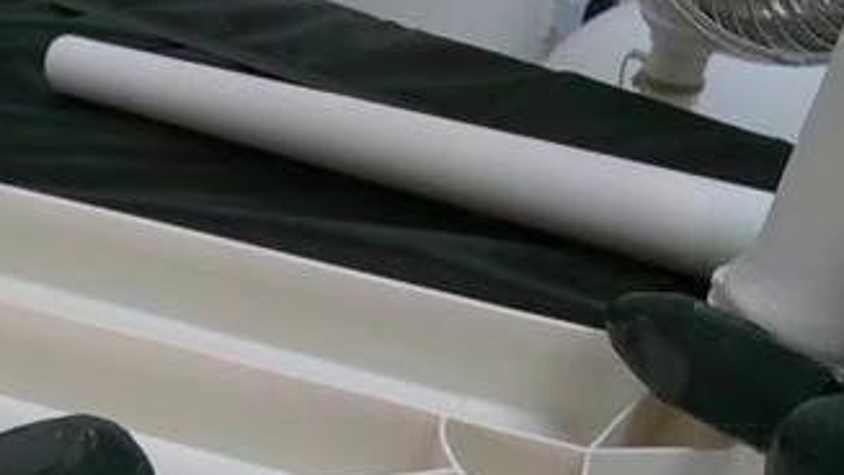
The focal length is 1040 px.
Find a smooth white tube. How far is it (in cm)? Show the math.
Pixel: (677, 220)
Opposite edges: (394, 185), (412, 113)
Size in the image = √((412 − 394)² + (185 − 113)²) = 74 px
True size ≈ 2.9 cm
Distance from the camera = focal length × true size ÷ size in the image = 1040 × 2.9 ÷ 74 = 40.8 cm
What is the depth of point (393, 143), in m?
0.40
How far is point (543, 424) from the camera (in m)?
0.29
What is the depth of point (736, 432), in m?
0.25
